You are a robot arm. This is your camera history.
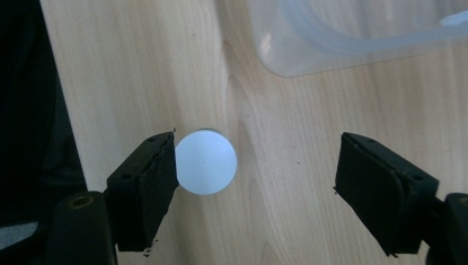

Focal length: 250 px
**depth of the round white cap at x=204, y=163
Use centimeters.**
15.2 centimetres

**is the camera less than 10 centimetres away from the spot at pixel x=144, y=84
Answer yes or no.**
no

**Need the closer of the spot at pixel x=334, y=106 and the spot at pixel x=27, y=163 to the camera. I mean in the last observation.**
the spot at pixel x=334, y=106

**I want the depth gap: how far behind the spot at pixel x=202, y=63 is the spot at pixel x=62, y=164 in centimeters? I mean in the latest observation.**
9.3 centimetres

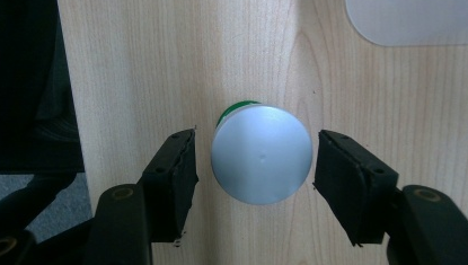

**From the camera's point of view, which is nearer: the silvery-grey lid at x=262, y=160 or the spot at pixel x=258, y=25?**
the silvery-grey lid at x=262, y=160

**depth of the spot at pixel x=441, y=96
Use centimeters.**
14.9 centimetres

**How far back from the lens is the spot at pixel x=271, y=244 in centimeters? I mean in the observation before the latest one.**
21.4 centimetres

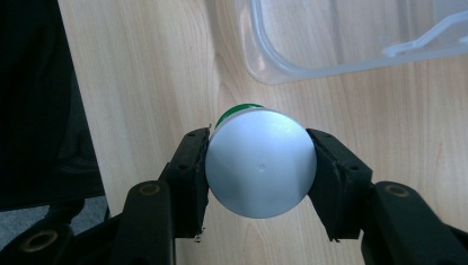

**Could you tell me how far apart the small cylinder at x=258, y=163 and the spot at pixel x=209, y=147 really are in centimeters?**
1.8 centimetres

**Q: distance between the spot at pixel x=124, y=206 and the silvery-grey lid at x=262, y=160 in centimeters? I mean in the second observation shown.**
5.2 centimetres

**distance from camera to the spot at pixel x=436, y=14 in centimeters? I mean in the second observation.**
14.0 centimetres

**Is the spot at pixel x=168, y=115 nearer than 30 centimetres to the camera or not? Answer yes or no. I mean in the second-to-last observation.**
yes

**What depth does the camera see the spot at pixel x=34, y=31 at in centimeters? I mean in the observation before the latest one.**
19.8 centimetres

